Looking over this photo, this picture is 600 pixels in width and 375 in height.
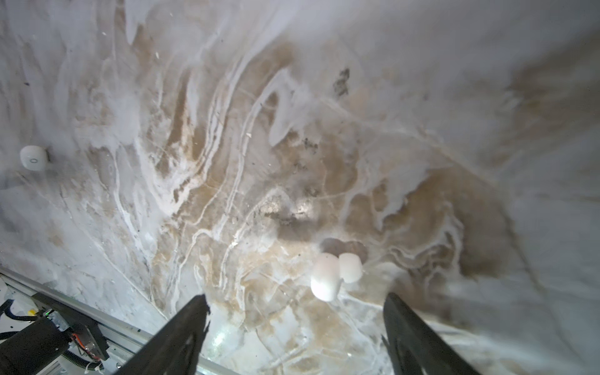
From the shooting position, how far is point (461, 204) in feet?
0.248

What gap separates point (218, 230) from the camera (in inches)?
5.21

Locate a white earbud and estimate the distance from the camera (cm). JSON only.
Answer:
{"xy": [334, 276], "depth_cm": 10.1}

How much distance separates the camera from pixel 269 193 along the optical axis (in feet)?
0.352

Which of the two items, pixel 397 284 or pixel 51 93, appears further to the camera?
pixel 51 93

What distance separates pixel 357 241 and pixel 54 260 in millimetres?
407

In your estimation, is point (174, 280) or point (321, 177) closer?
point (321, 177)

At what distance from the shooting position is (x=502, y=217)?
0.072 metres

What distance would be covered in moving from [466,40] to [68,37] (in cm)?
20.6

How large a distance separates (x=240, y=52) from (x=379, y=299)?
12.4cm

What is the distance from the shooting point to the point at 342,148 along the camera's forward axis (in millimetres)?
86

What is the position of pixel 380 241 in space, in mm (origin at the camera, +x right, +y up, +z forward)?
(37, -23, 92)

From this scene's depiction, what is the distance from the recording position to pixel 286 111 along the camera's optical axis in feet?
0.295

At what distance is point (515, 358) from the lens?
0.086m

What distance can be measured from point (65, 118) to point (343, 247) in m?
0.220

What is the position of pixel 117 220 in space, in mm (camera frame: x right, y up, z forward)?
(-152, -28, 179)

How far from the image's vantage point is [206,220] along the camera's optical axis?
133 millimetres
